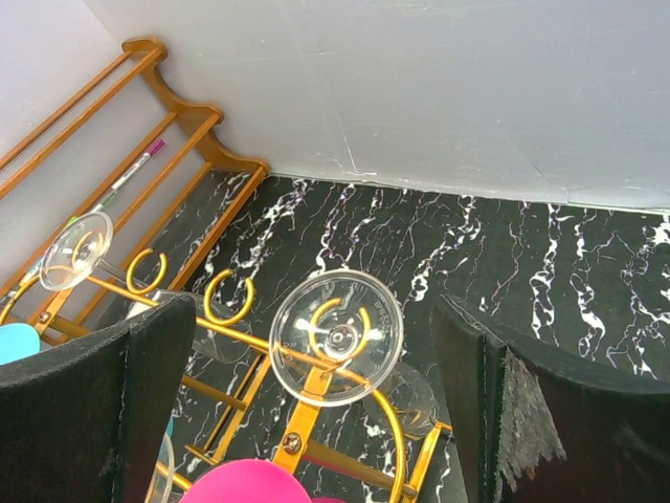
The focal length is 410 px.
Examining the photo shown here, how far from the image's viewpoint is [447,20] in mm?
480

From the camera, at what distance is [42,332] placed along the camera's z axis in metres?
0.30

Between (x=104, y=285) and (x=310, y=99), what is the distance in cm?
48.1

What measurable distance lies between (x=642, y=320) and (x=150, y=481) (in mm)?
546

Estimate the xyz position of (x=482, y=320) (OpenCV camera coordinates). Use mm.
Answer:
(40, 18, 113)

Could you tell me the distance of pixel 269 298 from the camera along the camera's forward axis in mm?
670

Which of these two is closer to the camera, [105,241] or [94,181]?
[105,241]

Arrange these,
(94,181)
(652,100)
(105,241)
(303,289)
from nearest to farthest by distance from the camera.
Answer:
(303,289), (105,241), (652,100), (94,181)

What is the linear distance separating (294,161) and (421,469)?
593mm

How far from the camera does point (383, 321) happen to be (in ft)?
0.65

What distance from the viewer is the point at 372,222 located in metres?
0.69

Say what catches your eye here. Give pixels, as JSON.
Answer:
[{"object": "clear glass", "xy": [336, 335]}]

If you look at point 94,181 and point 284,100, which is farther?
point 94,181

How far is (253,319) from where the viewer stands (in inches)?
25.87

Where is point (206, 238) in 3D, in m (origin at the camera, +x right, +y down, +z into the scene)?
(-0.243, -0.032, 0.776)

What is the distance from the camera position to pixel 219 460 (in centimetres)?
49.6

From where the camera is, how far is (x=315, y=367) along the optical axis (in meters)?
0.20

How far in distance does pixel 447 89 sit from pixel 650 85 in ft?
0.74
